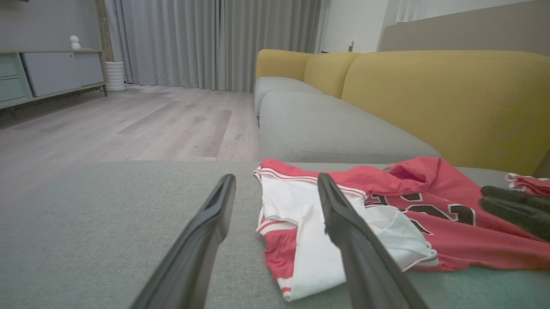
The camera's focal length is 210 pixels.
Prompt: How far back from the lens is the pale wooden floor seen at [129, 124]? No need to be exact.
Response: 5 ft.

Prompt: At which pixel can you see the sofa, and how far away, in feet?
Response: [429, 98], 3 ft

